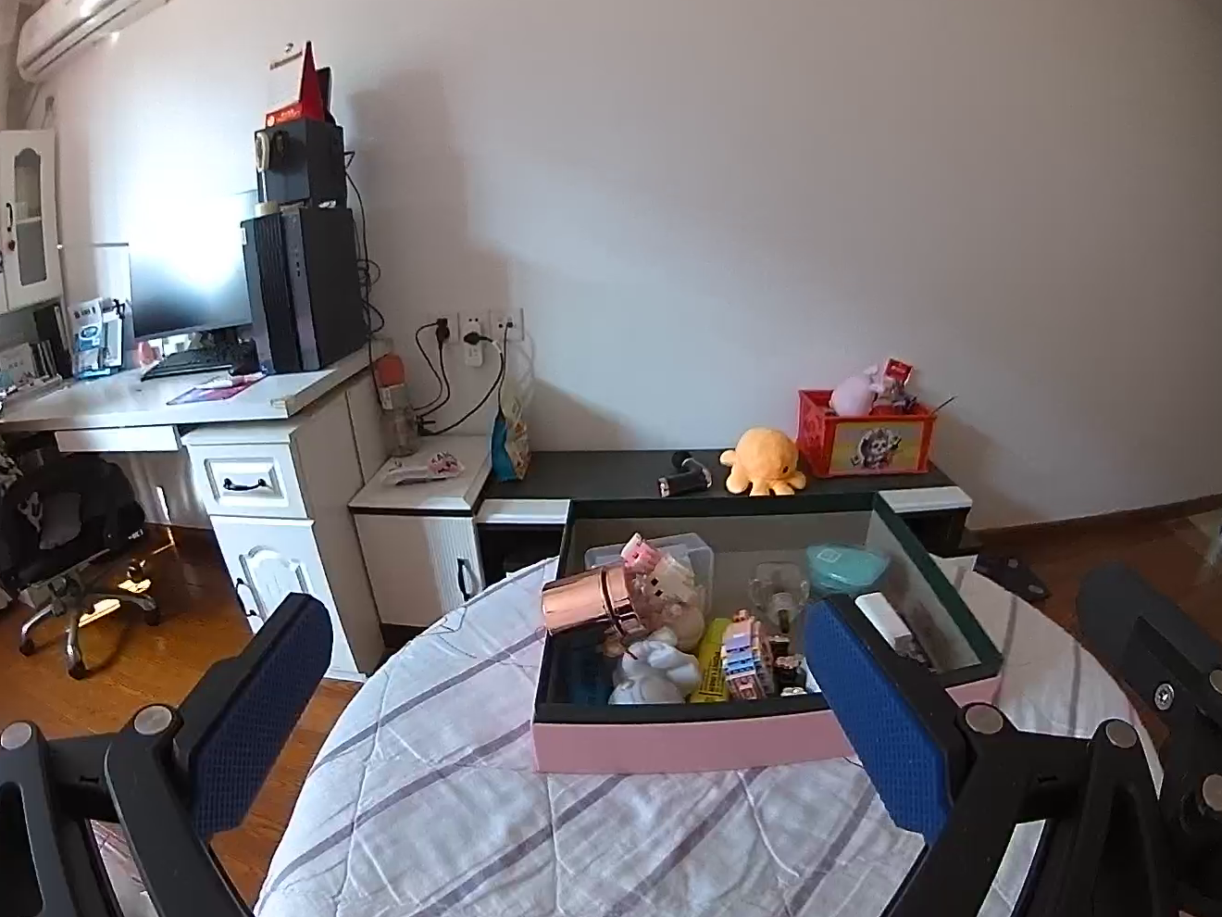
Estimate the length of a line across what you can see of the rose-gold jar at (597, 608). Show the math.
Actual size ≈ 5.4 cm
Endpoints: (544, 625), (632, 598)
Size in pixels = √((632 − 544)² + (625 − 598)²) = 92 px
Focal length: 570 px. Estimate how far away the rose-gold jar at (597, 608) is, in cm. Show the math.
Depth = focal length × actual size ÷ size in pixels = 570 × 5.4 ÷ 92 = 33.5 cm
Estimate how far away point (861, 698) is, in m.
0.082
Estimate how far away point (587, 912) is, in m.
0.196
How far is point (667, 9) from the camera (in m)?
1.149
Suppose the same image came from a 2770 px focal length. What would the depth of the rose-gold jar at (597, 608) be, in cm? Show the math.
Depth = focal length × actual size ÷ size in pixels = 2770 × 5.4 ÷ 92 = 162.6 cm
